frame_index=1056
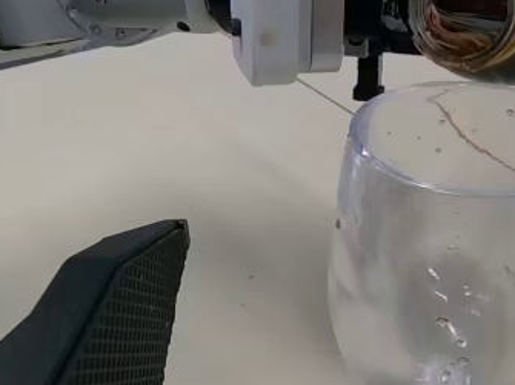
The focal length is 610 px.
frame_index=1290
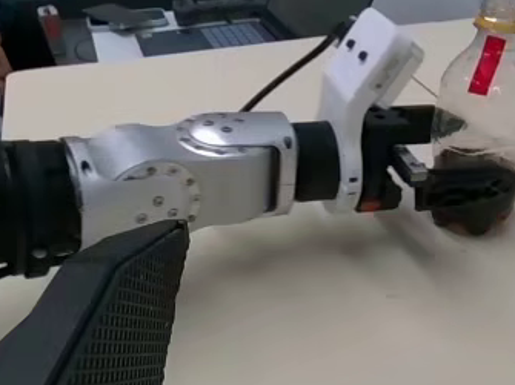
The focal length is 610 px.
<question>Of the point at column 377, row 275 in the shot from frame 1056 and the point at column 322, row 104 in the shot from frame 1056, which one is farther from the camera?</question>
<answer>point at column 322, row 104 in the shot from frame 1056</answer>
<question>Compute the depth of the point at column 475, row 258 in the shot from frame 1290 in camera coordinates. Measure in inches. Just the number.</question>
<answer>14.9</answer>
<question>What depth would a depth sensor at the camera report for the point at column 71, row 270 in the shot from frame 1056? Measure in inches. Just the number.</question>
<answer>3.1</answer>
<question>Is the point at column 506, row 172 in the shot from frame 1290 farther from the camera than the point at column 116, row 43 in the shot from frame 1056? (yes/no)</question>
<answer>Yes</answer>
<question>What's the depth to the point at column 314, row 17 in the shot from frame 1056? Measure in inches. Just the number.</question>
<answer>7.9</answer>
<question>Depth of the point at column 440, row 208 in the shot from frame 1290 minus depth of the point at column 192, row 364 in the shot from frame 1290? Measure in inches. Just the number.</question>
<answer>2.3</answer>
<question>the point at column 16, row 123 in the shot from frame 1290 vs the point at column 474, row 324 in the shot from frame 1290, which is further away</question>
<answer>point at column 16, row 123 in the shot from frame 1290</answer>
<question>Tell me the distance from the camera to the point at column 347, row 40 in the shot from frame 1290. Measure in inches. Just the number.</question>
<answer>13.6</answer>
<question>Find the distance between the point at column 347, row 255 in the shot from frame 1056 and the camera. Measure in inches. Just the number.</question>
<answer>6.5</answer>
